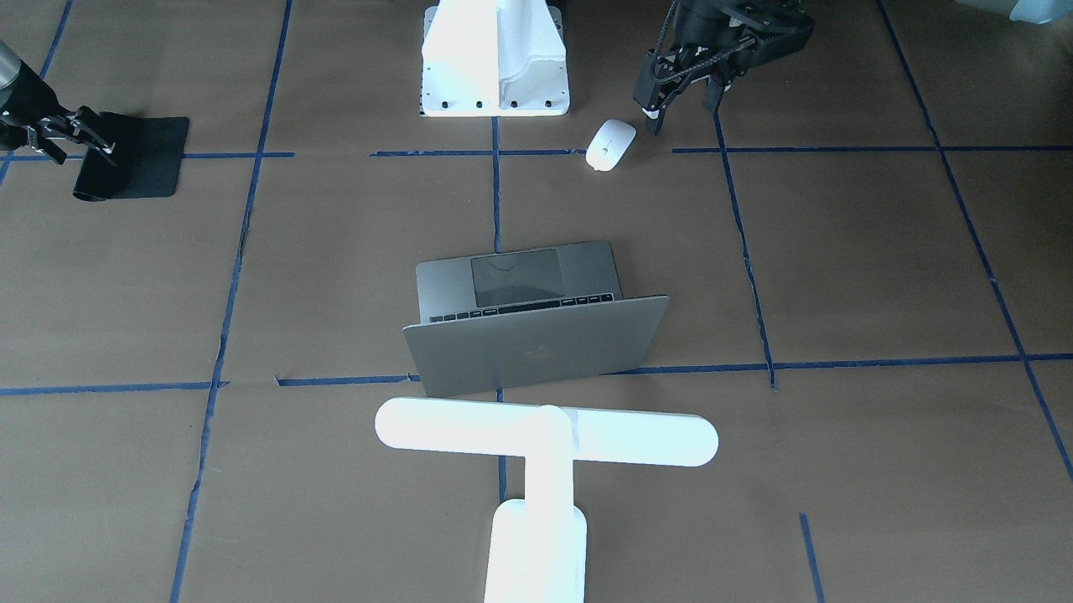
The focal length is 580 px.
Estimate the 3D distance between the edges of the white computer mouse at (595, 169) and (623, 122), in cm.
10.9
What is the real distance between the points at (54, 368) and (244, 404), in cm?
27.3
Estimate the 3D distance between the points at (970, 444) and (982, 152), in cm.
57.0
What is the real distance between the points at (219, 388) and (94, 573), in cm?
25.6
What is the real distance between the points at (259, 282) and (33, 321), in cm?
31.8
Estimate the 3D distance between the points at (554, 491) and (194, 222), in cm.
78.8
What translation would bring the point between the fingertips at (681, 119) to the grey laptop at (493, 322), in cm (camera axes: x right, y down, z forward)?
-22.3, 24.4, -5.3
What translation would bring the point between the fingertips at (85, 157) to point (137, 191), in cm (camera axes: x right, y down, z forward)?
5.3, 4.5, 3.9
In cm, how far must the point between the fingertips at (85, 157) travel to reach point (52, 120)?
9.5
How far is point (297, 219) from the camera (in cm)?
92.5
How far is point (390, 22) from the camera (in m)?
1.119
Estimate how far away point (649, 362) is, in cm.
85.3
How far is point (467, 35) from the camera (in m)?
0.968
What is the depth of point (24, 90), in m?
0.758
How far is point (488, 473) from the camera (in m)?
0.778
